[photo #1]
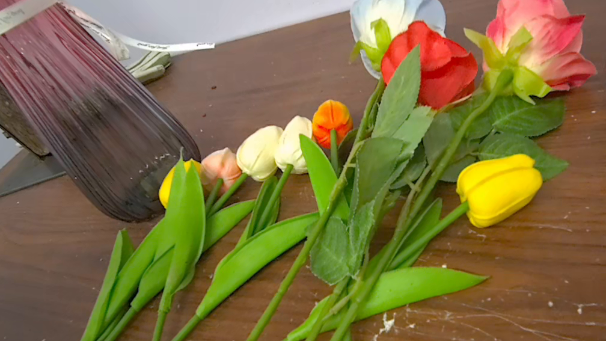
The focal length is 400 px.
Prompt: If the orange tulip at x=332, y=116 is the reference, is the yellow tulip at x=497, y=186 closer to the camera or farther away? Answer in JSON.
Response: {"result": "closer"}

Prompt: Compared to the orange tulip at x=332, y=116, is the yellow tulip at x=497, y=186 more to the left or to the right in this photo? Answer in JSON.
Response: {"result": "right"}

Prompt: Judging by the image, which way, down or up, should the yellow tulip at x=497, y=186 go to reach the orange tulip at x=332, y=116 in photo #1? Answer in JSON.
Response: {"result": "up"}

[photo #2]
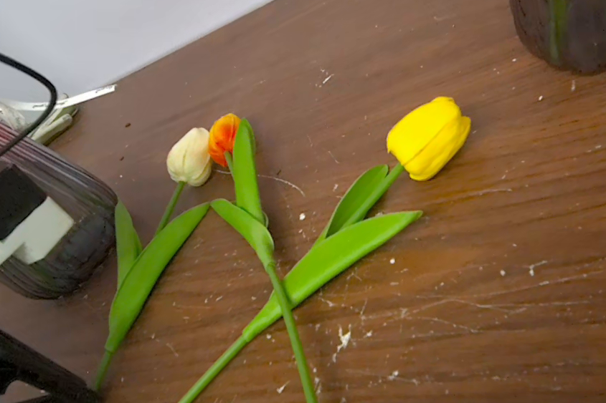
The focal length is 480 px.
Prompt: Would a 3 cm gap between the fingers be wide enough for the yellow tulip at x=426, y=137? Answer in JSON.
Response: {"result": false}

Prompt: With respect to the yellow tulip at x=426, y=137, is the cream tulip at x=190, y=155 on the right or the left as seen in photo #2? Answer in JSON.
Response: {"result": "left"}

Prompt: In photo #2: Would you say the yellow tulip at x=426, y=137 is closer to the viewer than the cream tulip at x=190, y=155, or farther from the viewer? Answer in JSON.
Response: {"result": "closer"}

